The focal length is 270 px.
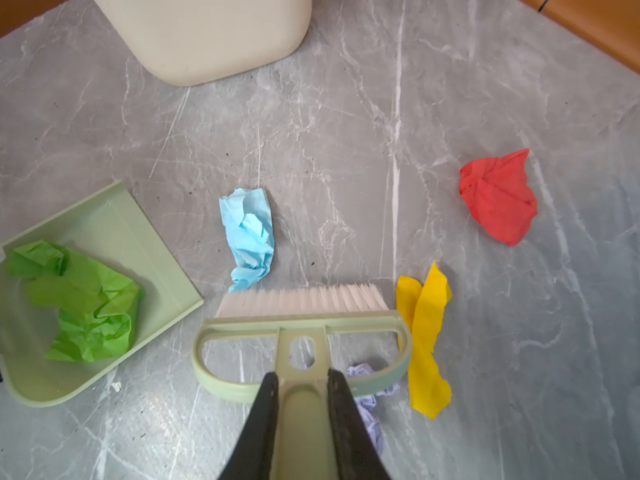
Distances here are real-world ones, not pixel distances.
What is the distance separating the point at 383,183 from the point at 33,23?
0.44 metres

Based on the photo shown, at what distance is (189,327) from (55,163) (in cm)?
20.4

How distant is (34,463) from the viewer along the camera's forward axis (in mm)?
175

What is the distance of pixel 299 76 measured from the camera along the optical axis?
0.27 meters

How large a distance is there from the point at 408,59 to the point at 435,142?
0.09 meters

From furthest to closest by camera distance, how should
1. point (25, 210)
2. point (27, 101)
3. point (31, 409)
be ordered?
point (27, 101), point (25, 210), point (31, 409)

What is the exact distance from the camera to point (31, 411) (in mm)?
183

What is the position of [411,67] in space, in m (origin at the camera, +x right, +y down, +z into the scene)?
(0.090, -0.161, 0.270)

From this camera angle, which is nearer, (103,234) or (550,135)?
(103,234)

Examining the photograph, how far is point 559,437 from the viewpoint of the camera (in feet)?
0.61

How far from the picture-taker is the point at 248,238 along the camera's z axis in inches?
8.24

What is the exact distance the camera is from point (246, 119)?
25.2 centimetres

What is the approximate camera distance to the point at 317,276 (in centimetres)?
21.2

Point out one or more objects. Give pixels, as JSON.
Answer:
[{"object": "pale green plastic brush", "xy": [303, 299]}]

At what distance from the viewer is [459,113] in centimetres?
25.5

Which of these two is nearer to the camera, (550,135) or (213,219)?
(213,219)

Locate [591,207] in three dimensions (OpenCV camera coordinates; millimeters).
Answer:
(217, -25, 230)
